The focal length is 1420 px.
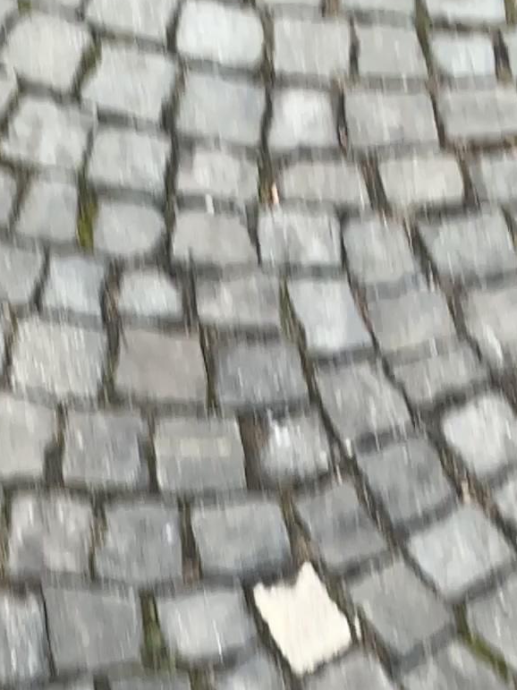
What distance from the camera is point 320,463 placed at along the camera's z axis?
57.5 inches

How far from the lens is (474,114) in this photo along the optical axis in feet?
5.71

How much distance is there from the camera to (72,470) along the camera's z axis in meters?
1.40

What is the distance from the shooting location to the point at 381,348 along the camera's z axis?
1.55 m

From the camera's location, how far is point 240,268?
61.8 inches

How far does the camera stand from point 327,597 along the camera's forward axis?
1382 millimetres

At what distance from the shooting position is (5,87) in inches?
64.2

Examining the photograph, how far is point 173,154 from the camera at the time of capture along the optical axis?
1.63m

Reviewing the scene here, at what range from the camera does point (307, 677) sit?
1335mm
